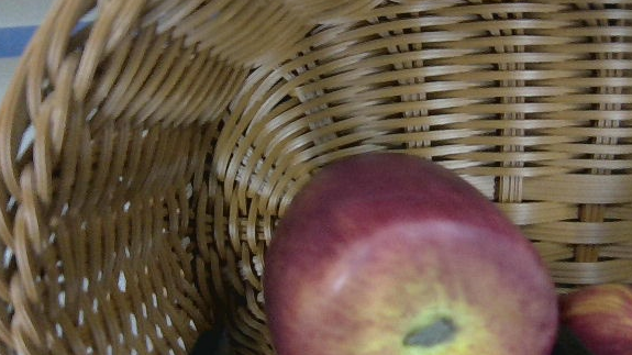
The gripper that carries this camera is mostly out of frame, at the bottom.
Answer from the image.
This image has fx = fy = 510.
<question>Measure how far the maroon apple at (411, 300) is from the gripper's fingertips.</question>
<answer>approximately 4.9 centimeters</answer>
